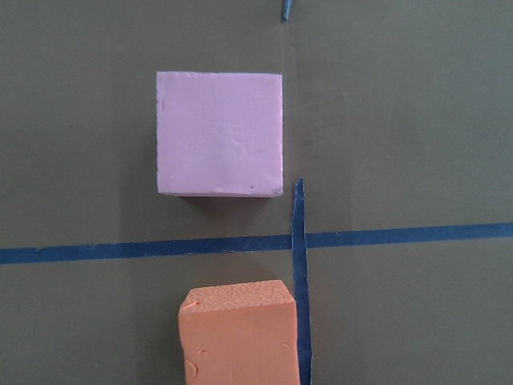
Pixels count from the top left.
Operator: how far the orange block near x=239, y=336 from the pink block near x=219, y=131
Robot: 108 mm
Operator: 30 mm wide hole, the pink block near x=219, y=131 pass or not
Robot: Nope
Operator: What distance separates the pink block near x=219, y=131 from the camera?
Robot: 200 mm
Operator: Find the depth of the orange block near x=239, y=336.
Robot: 194 mm
